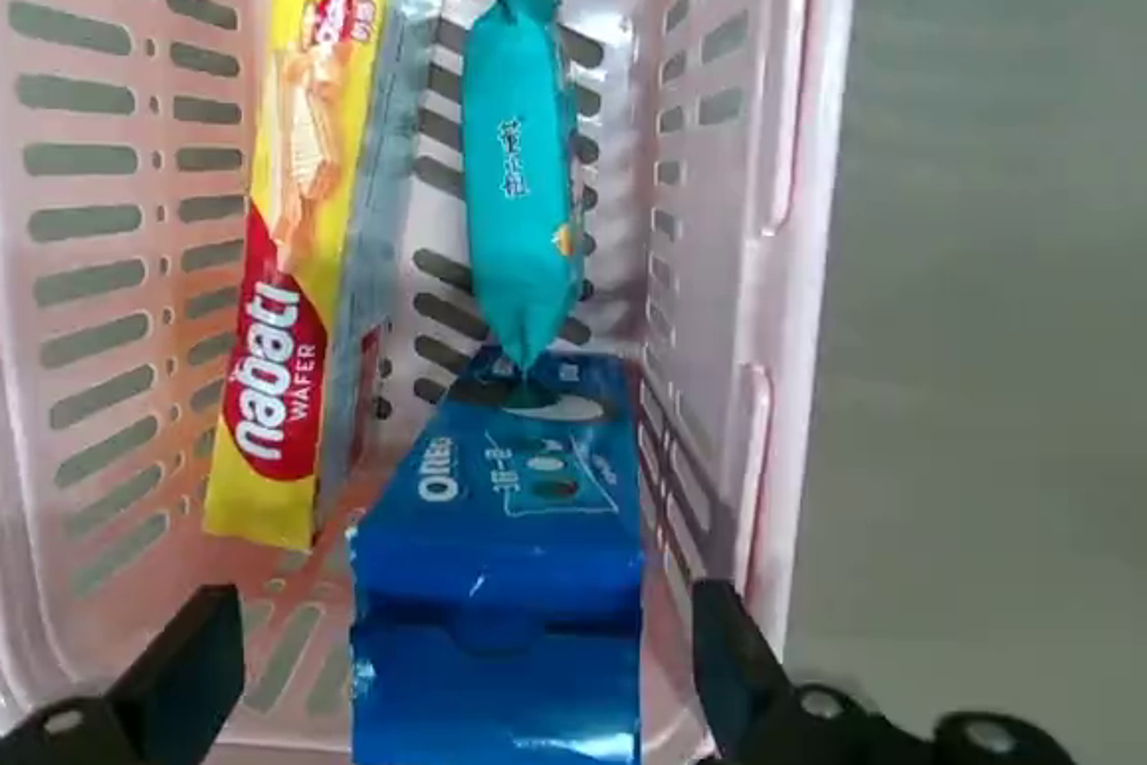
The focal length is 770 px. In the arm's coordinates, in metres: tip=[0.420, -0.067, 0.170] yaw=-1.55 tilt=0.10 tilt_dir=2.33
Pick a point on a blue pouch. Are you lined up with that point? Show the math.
Blue pouch: pixel (504, 601)
Where the gripper would land: (473, 587)
Offset right in the image ≈ 0.006 m
Offset up in the image ≈ -0.001 m
Image right, in the arm's axes = (cos(yaw), sin(yaw)) = (cos(-1.55), sin(-1.55)) = (0.021, -1.000)
Image up, in the arm's axes = (-sin(yaw), cos(yaw)) = (1.000, 0.021)
Move = offset right × image right + offset up × image up = 0.006 × (0.021, -1.000) + (-0.001) × (1.000, 0.021) = (-0.001, -0.006) m
New position = tip + move = (0.420, -0.067) + (-0.001, -0.006) = (0.419, -0.073) m
Distance to move = √((-0.001)² + (-0.006)²) = 0.006 m
Lined up (within 0.02 m)? 0.006 < 0.02, so yes
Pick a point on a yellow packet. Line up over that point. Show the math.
Yellow packet: pixel (306, 218)
Where the gripper would land: (473, 587)
Offset right in the image ≈ -0.056 m
Offset up in the image ≈ 0.070 m
Image right, in the arm's axes = (cos(yaw), sin(yaw)) = (cos(-1.55), sin(-1.55)) = (0.021, -1.000)
Image up, in the arm's axes = (-sin(yaw), cos(yaw)) = (1.000, 0.021)
Move = offset right × image right + offset up × image up = -0.056 × (0.021, -1.000) + 0.070 × (1.000, 0.021) = (0.069, 0.057) m
New position = tip + move = (0.420, -0.067) + (0.069, 0.057) = (0.489, -0.010) m
Distance to move = √(0.069² + 0.057²) = 0.089 m
Already lined up (within 0.02 m)? 0.089 ≥ 0.02, so no
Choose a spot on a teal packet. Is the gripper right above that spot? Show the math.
Teal packet: pixel (523, 167)
Where the gripper would land: (473, 587)
Offset right in the image ≈ 0.002 m
Offset up in the image ≈ 0.085 m
Image right, in the arm's axes = (cos(yaw), sin(yaw)) = (cos(-1.55), sin(-1.55)) = (0.021, -1.000)
Image up, in the arm's axes = (-sin(yaw), cos(yaw)) = (1.000, 0.021)
Move = offset right × image right + offset up × image up = 0.002 × (0.021, -1.000) + 0.085 × (1.000, 0.021) = (0.085, 0.000) m
New position = tip + move = (0.420, -0.067) + (0.085, 0.000) = (0.505, -0.067) m
Distance to move = √(0.085² + 0.000²) = 0.085 m
Lined up (within 0.02 m)? 0.085 ≥ 0.02, so no
